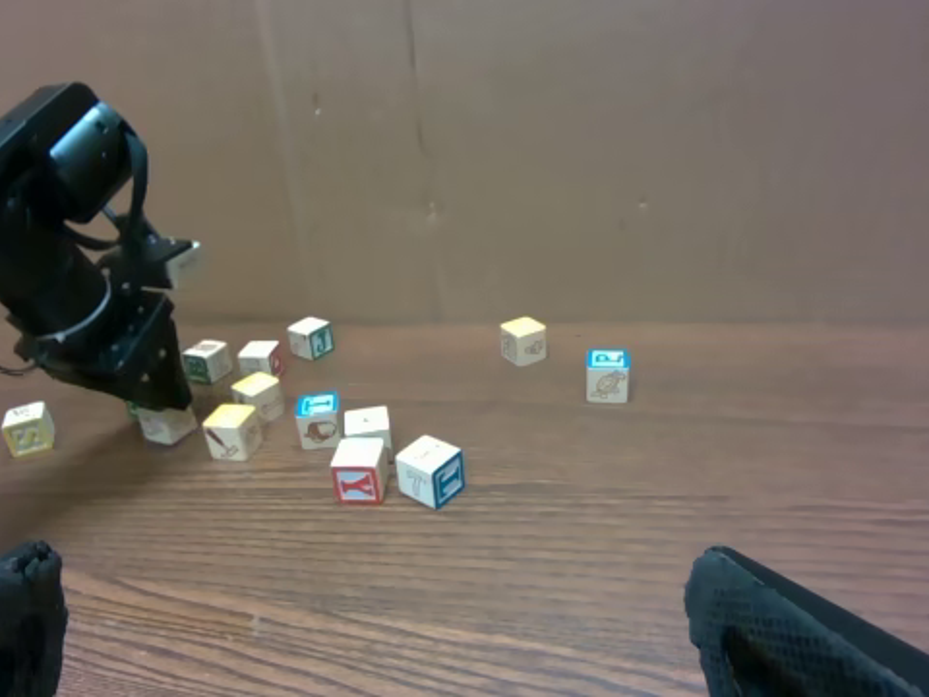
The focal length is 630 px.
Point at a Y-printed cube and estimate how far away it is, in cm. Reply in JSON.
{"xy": [430, 457], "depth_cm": 38.7}
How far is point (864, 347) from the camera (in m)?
0.50
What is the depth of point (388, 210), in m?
0.62
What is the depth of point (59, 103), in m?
0.36
